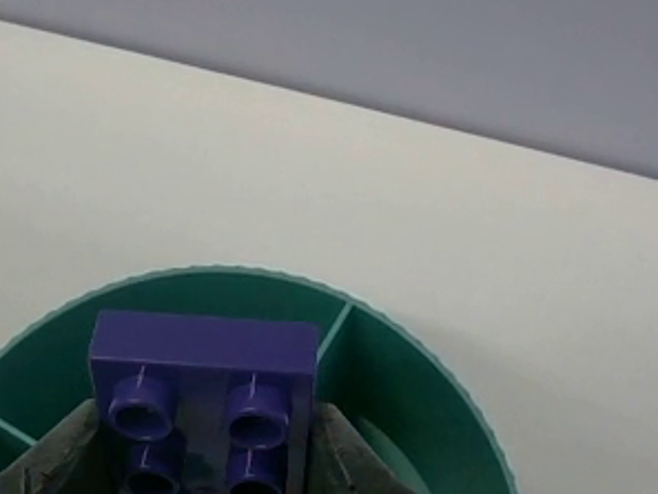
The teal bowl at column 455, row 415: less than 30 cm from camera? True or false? True.
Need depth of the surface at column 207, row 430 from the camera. 12.1 cm.
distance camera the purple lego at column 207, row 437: 12.3 cm.
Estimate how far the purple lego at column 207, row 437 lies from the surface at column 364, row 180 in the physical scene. 24.5 cm.
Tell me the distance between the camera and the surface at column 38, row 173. 35.4 cm.
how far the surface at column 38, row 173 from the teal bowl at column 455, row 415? 21.5 cm.
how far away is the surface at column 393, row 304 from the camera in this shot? 33.2 cm.
